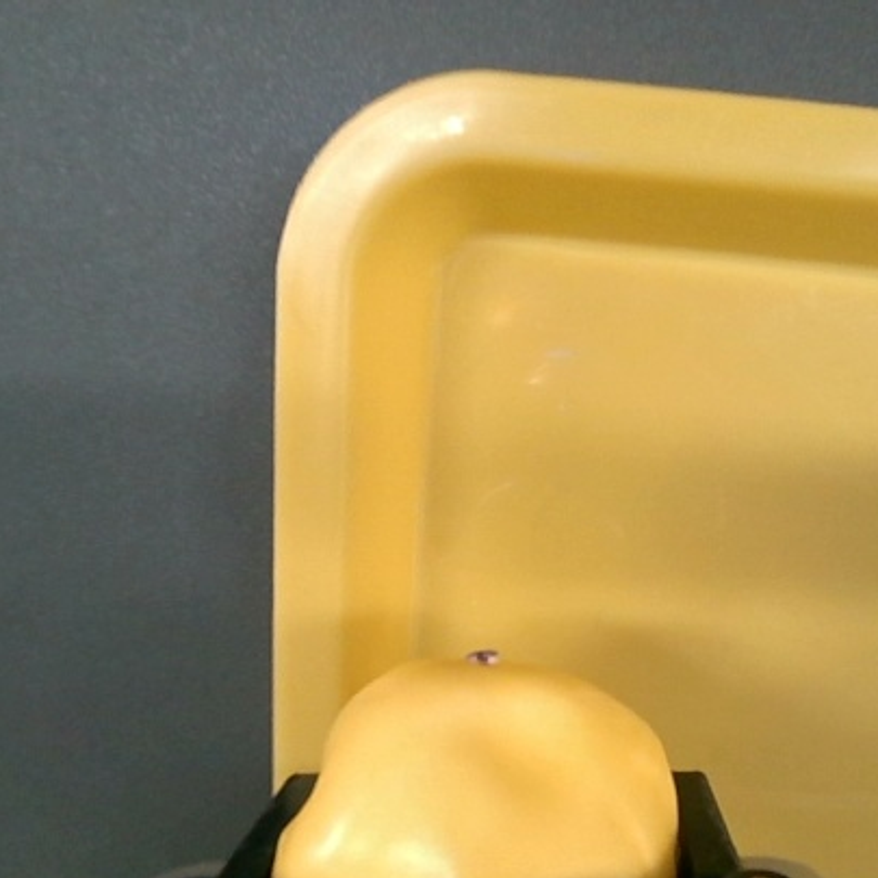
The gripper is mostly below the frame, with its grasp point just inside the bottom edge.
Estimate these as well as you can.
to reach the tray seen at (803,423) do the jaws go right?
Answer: yes
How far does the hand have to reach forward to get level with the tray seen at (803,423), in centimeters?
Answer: 2.3 centimeters in the pointing direction.
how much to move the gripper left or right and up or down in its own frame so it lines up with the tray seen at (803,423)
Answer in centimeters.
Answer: Go 6.4 centimeters right and 8.3 centimeters up.
